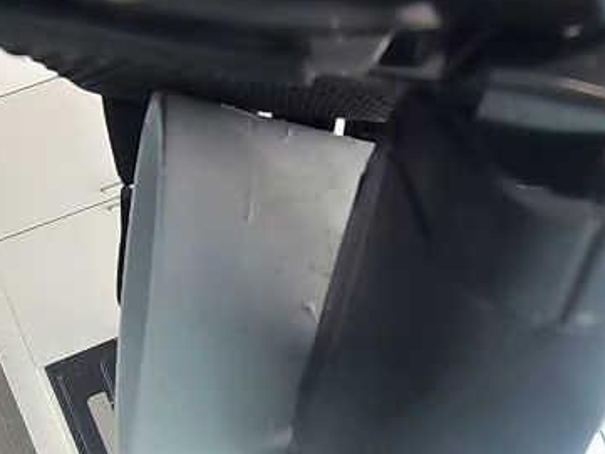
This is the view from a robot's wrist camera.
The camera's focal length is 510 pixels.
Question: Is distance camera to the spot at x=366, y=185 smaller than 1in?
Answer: No.

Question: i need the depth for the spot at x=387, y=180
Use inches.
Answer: 2.4in.

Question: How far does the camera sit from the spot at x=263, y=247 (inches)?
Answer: 3.7in.

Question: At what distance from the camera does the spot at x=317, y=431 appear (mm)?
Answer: 72mm.

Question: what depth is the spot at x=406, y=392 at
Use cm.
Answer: 6.2cm.

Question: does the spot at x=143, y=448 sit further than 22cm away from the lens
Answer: No.

